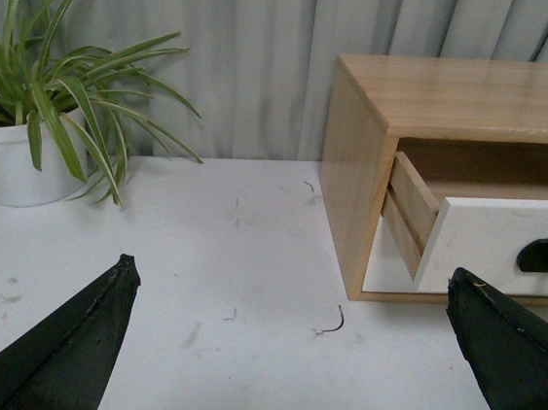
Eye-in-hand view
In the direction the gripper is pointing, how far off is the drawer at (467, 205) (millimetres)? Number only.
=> 121
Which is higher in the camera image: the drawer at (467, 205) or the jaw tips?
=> the drawer at (467, 205)
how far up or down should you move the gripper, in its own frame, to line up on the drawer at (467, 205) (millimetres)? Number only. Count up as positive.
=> -62
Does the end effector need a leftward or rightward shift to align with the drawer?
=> right
